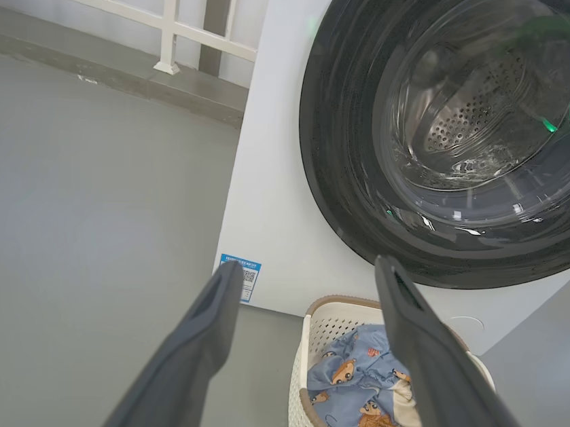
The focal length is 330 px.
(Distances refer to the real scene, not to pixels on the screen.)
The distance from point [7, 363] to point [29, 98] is seventy-six centimetres.
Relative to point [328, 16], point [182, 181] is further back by fifty-three centimetres.
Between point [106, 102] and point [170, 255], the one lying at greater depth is point [106, 102].
